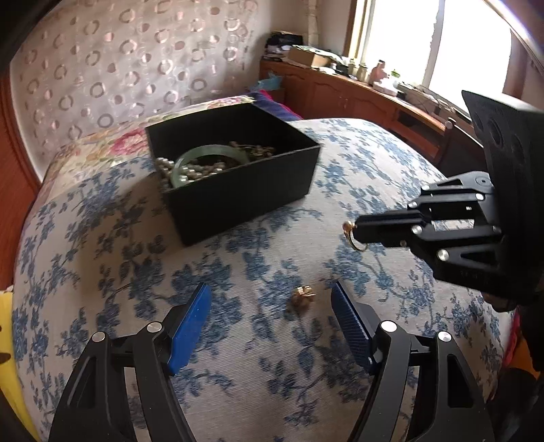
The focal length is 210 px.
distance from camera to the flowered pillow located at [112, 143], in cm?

Depth: 79 centimeters.

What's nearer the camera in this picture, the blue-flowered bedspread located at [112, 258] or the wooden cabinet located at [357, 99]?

Should be the blue-flowered bedspread.

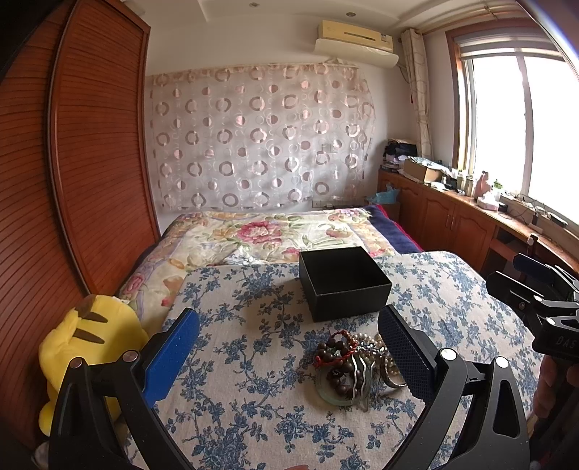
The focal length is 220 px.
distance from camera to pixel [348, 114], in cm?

Depth: 189 centimeters.

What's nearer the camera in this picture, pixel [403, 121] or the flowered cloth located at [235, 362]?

Should be the flowered cloth located at [235, 362].

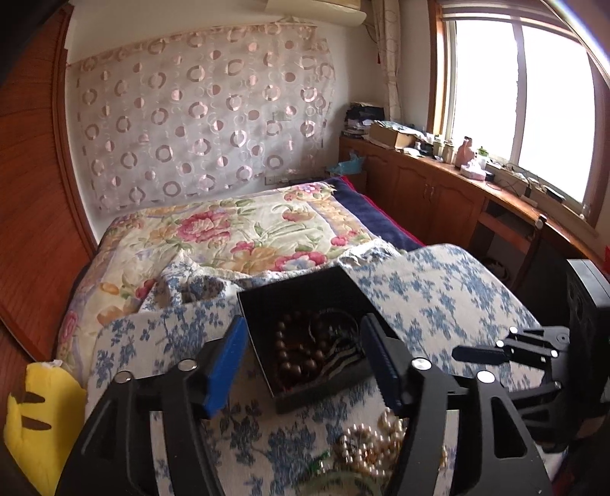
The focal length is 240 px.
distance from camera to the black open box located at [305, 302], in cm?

Depth: 28 centimeters.

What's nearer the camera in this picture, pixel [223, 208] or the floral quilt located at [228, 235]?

Should be the floral quilt located at [228, 235].

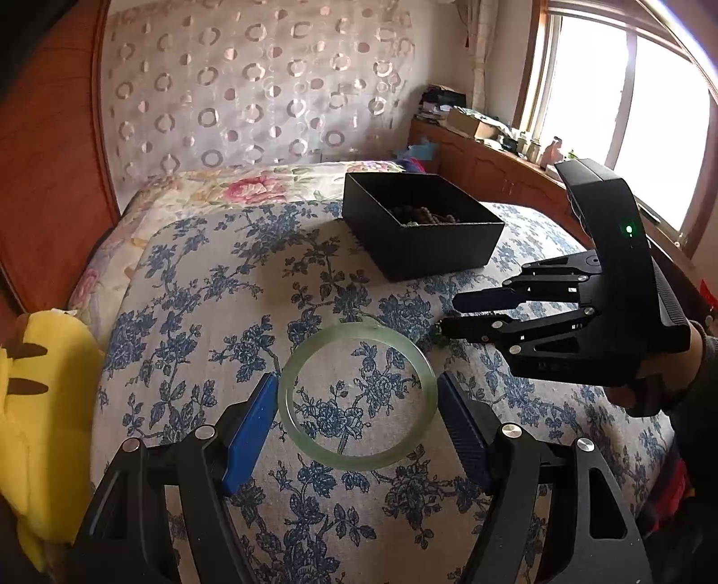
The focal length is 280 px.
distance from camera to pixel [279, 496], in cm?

Depth: 11 centimeters.

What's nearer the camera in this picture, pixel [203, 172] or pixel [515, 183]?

Should be pixel [203, 172].

